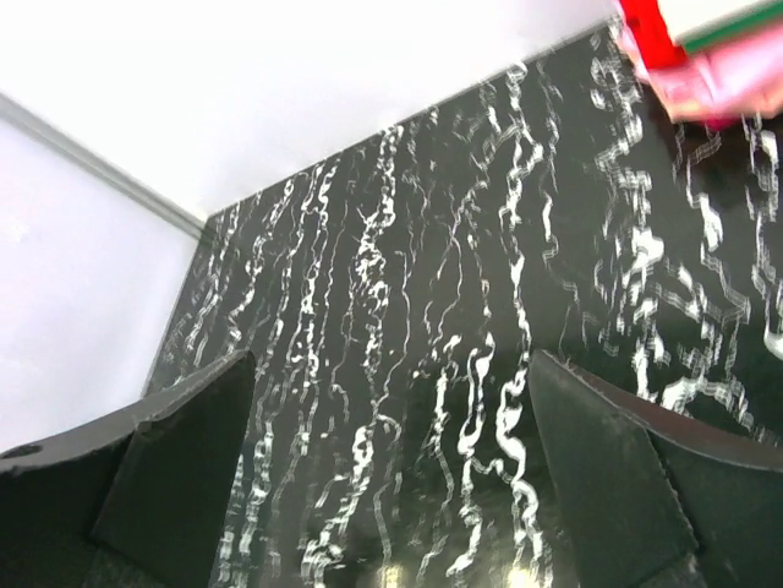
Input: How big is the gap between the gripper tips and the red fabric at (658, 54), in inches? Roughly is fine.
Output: Looks like 17 inches.
